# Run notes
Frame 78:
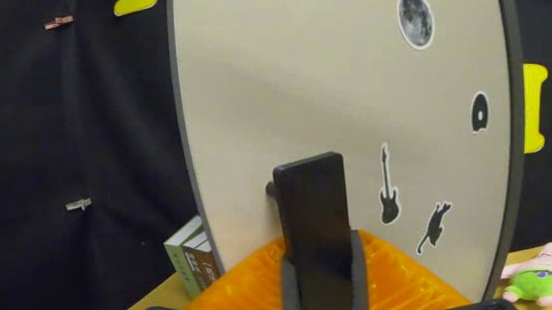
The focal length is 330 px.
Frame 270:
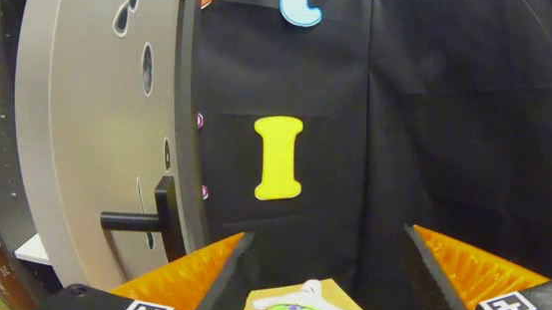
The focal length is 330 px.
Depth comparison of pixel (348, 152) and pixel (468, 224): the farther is pixel (348, 152).
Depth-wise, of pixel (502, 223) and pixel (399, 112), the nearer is pixel (502, 223).
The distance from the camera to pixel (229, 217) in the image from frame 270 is 106 cm.
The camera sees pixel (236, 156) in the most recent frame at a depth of 102 cm.
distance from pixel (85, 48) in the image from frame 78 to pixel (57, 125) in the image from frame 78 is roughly 30 cm
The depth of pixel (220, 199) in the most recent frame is 104 cm.
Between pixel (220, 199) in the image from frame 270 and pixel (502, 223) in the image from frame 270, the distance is 81 cm.
